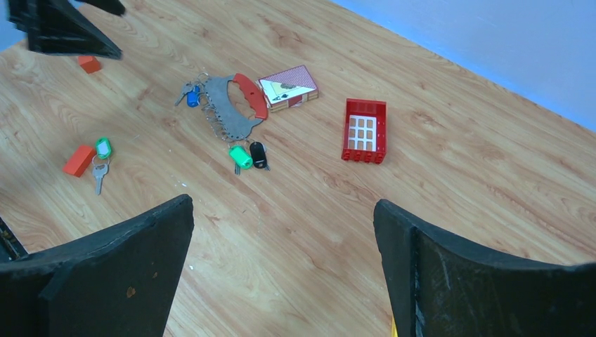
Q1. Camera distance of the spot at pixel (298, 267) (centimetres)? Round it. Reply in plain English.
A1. Close to 40cm.

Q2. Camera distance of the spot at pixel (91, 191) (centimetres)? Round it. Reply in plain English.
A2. Close to 46cm.

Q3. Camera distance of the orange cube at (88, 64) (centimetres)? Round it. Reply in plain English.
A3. Close to 56cm.

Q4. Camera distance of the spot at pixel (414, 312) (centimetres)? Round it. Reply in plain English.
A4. Close to 10cm.

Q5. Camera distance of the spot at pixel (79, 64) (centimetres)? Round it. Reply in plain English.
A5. Close to 56cm.

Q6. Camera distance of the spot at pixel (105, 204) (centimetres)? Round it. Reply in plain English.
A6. Close to 45cm.

